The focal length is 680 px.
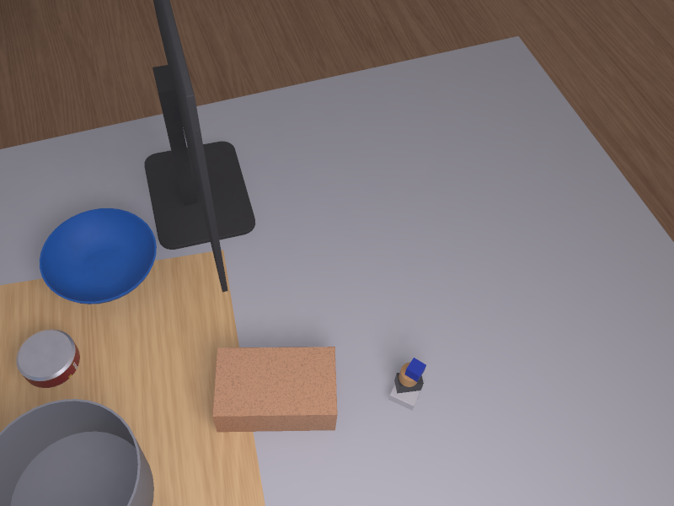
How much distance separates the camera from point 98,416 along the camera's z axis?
0.937 metres

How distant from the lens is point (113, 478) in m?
0.955

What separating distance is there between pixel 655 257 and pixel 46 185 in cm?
109.9

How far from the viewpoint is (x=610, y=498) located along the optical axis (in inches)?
38.51

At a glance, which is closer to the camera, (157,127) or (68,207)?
(68,207)

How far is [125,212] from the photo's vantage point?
3.786 feet

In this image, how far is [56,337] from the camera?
3.396ft

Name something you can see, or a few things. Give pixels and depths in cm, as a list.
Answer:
- can [48,358]: 101.6 cm
- block [415,369]: 97.2 cm
- monitor [221,158]: 127.9 cm
- bowl [98,255]: 115.5 cm

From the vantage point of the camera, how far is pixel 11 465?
3.019 ft

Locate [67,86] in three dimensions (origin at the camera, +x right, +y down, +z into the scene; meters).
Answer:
(-1.006, -0.622, 2.555)

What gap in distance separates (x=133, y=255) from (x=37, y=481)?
0.382 metres

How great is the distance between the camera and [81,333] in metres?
1.079

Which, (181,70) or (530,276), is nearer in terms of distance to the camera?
(181,70)

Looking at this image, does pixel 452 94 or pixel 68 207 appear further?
pixel 452 94

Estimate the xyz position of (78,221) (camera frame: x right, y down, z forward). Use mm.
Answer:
(-435, -53, 1151)

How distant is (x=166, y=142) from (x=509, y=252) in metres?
0.673

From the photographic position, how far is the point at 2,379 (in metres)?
1.032

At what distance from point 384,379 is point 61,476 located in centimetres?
48.5
